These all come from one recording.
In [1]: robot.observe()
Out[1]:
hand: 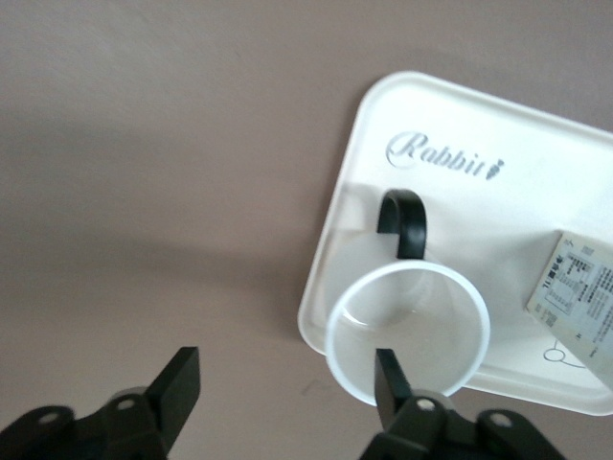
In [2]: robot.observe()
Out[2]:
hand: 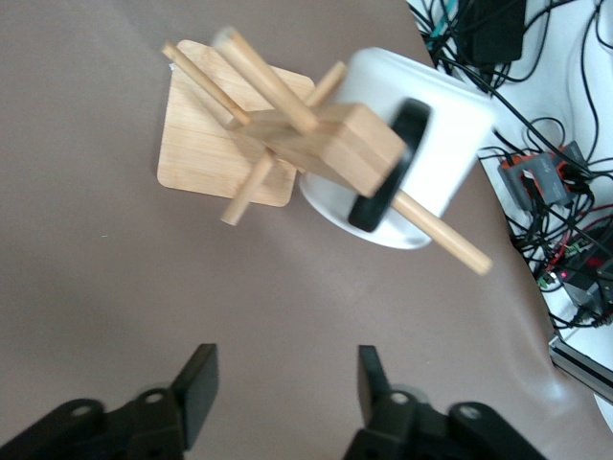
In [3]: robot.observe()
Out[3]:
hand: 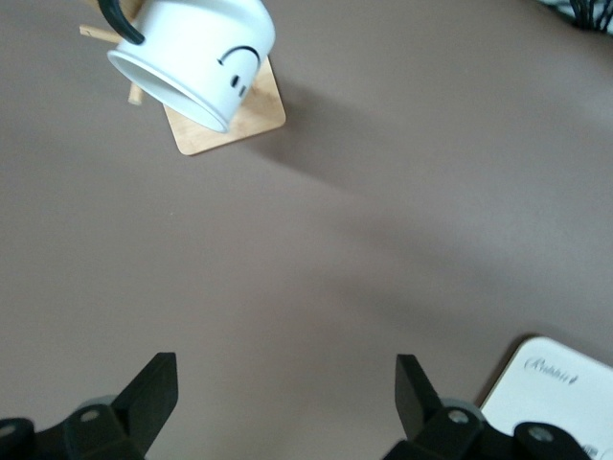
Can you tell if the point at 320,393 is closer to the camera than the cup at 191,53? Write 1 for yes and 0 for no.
0
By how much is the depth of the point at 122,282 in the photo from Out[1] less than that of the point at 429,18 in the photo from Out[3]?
21.4 centimetres.
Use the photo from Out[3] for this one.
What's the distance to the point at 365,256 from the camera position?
About 56.2 centimetres.
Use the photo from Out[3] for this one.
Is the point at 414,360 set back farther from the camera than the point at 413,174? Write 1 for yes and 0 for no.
0
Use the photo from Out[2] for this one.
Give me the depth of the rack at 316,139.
About 14.7 centimetres.
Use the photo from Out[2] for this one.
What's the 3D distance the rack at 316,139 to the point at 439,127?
About 6.8 centimetres.
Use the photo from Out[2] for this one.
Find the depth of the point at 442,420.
About 10.9 centimetres.
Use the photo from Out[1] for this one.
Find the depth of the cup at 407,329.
About 28.9 centimetres.
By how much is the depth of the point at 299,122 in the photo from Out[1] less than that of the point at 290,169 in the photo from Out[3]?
27.9 centimetres.
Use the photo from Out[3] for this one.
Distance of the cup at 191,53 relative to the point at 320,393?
About 53.1 centimetres.
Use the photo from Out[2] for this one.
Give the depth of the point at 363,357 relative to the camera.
About 14.3 centimetres.
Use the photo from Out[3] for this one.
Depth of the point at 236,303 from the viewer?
About 57.9 centimetres.
